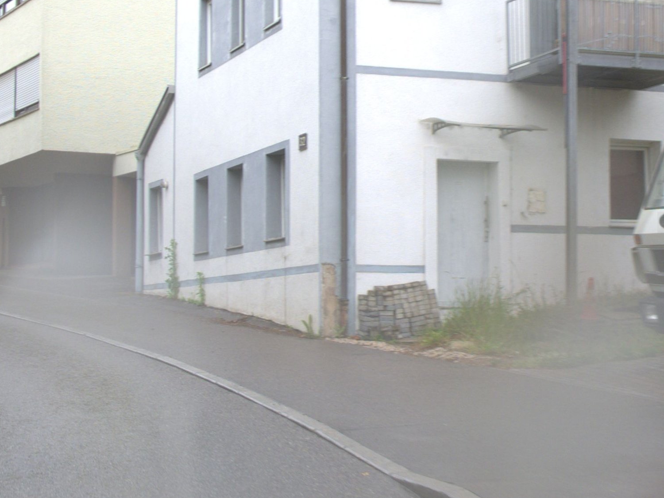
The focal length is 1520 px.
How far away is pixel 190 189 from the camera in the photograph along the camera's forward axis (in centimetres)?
2594

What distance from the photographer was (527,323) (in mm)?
20007

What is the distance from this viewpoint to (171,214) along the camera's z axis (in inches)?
1097

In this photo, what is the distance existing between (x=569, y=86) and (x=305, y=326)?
15.5 ft

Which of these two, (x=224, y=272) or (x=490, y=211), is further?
(x=224, y=272)

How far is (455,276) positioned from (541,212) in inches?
56.2

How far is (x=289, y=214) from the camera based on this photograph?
2139cm

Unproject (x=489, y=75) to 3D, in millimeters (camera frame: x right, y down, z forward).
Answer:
(2080, -2277, 20002)

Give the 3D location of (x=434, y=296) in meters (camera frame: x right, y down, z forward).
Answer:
(1.32, 0.60, 19.54)

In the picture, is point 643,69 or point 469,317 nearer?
point 469,317

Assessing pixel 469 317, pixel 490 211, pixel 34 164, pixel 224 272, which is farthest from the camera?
pixel 34 164

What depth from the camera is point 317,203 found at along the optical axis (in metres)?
19.6

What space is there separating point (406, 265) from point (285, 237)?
99.8 inches

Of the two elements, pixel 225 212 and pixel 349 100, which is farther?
pixel 225 212

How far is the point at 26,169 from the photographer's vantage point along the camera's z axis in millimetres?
37158

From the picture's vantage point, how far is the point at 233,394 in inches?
559

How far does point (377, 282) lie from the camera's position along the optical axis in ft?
63.4

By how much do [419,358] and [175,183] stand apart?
10359 mm

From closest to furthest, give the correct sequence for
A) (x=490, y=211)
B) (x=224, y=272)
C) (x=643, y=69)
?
1. (x=643, y=69)
2. (x=490, y=211)
3. (x=224, y=272)

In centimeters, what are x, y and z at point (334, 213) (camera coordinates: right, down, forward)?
(4, -44, 1918)

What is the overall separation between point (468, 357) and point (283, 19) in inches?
283

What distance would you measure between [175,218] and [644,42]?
10572 mm

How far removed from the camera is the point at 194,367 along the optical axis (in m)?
16.7
